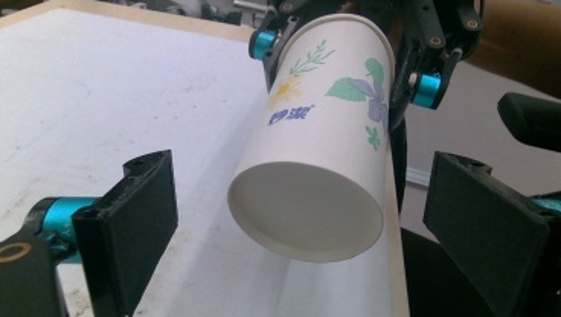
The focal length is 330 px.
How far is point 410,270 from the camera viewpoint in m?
0.339

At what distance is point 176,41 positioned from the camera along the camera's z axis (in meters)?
0.467

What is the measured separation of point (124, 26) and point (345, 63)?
46.5 cm

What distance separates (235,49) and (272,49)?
31.6 centimetres

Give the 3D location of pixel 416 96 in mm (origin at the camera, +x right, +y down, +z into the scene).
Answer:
(67, -30, 164)

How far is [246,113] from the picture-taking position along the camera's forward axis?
1.143 feet

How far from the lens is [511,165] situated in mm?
1335

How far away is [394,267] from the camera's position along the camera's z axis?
0.745ft

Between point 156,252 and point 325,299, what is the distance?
145 mm

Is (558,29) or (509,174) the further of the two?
(509,174)

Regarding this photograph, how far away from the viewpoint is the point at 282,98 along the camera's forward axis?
4.89 inches

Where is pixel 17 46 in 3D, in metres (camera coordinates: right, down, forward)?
(-0.323, -0.138, 0.397)

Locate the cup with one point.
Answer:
[314,159]

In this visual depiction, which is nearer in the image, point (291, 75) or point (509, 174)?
point (291, 75)

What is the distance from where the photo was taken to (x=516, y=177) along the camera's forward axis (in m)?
1.299

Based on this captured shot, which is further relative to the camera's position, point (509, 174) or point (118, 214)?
point (509, 174)

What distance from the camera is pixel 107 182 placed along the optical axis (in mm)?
250

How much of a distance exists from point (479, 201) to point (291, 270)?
154 mm
